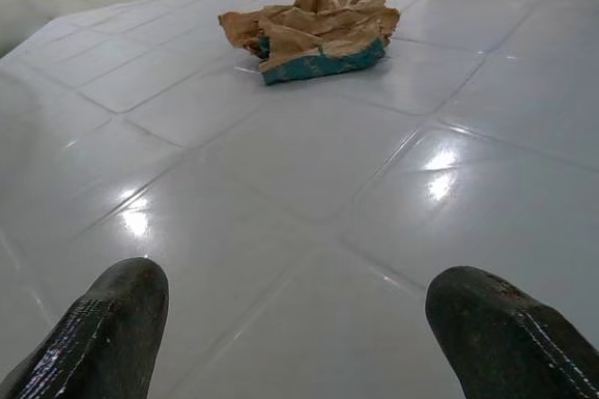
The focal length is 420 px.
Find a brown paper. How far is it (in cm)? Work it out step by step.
Position in the image: (312, 37)
Endpoints: (243, 48), (397, 24)
Apparent size = sqrt((397 - 243)^2 + (48 - 24)^2) = 156 px
True size ≈ 12.7 cm
Depth = focal length * true size / apparent size = 420 * 12.7 / 156 = 34.2 cm
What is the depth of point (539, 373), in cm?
6.6
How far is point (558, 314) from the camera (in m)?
0.070
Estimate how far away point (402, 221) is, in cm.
18.1
